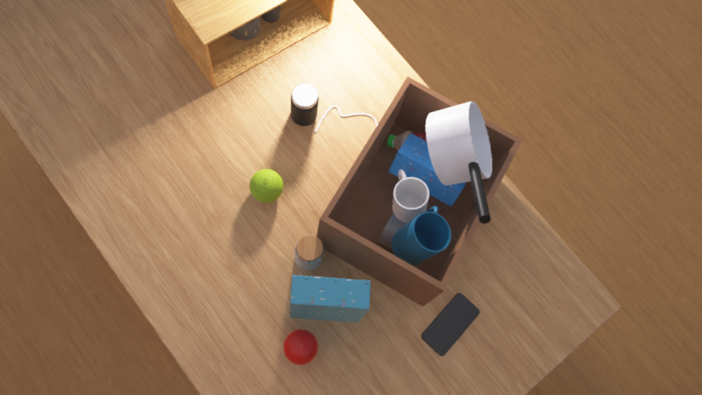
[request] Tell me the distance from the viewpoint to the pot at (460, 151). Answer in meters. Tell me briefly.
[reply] Its depth is about 1.32 meters.
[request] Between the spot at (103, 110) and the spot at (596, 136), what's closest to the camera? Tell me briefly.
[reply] The spot at (103, 110), I think.
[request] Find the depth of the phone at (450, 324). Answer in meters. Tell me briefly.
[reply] 1.51 meters, roughly.
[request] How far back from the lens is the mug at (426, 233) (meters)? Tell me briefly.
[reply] It's about 1.47 meters away.
